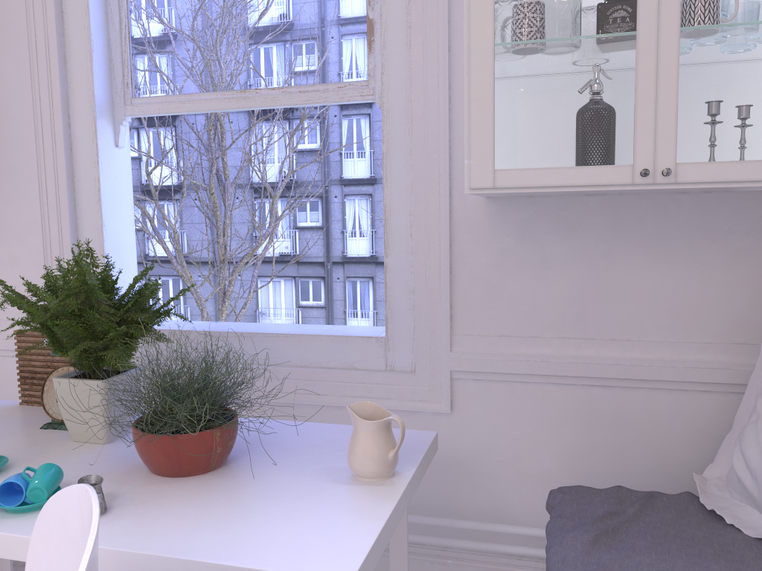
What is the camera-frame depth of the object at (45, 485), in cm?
133.5
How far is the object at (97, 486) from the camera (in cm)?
129.2
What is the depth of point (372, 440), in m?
1.40
